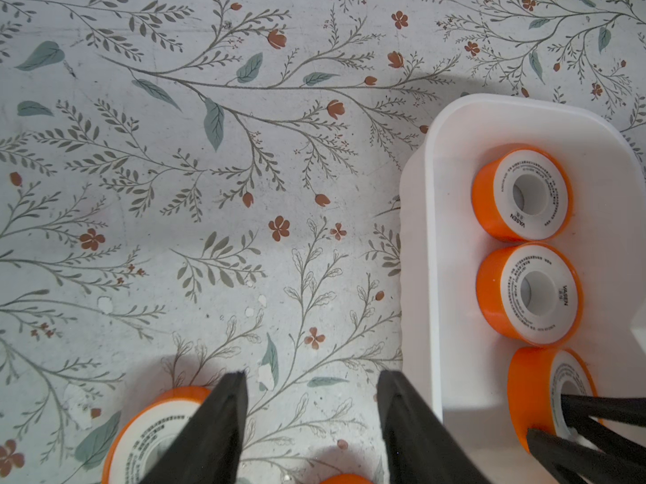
Hey, the gripper's getting a bit close to the orange spool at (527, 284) — which way should it scoot sideways to line up? Answer: Right.
With the orange roll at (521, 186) as the fixed target, is the orange spool moved down or up in the image? Answer: Up.
Would a rightward motion of the gripper carry it toward the orange roll? (Y/N) Answer: Y.
Suppose the gripper extends 10 centimetres forward. Do the fingertips end up beyond the point level with the orange roll? (Y/N) Answer: N.
